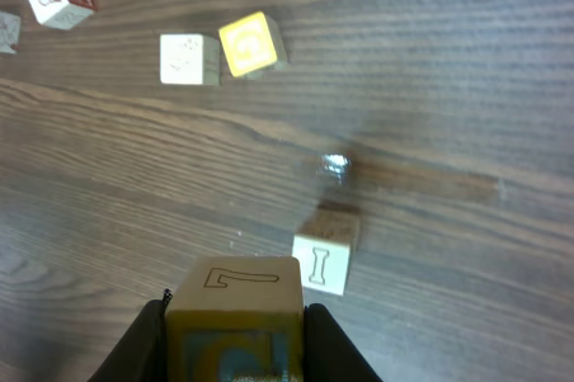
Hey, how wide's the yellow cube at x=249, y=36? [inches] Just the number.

1.4

